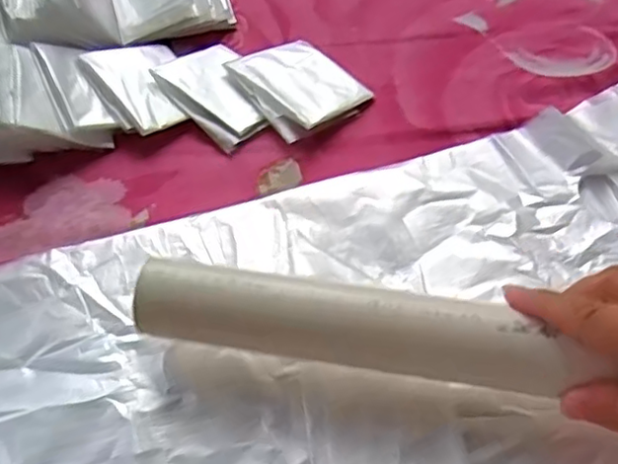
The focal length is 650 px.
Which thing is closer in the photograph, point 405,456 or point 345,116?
point 405,456

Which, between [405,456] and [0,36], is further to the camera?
[0,36]

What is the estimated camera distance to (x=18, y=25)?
1.480ft

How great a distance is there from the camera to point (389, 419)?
0.312 meters

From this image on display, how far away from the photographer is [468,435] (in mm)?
309

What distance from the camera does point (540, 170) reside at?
15.69 inches

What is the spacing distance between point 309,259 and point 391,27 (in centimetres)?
23.4

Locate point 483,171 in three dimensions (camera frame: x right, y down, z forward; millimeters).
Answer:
(109, -38, 405)

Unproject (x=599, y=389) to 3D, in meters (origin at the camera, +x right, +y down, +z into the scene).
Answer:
(0.122, 0.066, 0.272)

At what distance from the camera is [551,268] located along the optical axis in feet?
1.183

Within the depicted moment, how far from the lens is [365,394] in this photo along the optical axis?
32.0 cm

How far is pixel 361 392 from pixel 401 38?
29.0 cm

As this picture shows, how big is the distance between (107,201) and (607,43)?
375 mm

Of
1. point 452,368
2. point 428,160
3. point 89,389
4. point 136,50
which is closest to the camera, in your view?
point 452,368

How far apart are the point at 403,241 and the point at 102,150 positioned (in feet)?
0.687

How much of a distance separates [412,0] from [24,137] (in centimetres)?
31.3

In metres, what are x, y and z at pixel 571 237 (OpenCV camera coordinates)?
(0.150, 0.003, 0.371)

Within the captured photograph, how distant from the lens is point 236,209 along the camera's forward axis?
0.395 m

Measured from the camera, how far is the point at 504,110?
445mm

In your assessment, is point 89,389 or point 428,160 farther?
point 428,160

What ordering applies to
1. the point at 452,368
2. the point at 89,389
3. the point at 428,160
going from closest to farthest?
the point at 452,368
the point at 89,389
the point at 428,160

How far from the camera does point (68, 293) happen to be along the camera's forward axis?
358mm

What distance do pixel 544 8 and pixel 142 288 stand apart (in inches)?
15.34
